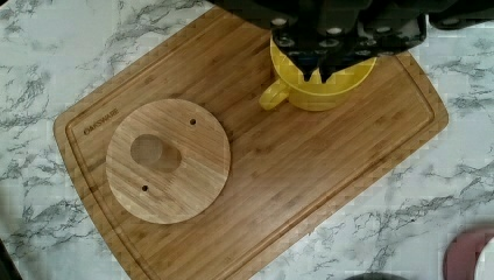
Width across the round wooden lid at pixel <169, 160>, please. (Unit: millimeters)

About 141 mm

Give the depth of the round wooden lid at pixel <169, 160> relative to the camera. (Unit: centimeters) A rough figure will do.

About 37 cm

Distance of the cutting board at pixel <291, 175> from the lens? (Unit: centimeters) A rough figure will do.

About 42 cm

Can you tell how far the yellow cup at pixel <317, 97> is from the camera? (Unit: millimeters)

About 371 mm

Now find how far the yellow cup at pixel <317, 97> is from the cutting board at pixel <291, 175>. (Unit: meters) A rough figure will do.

About 0.10 m

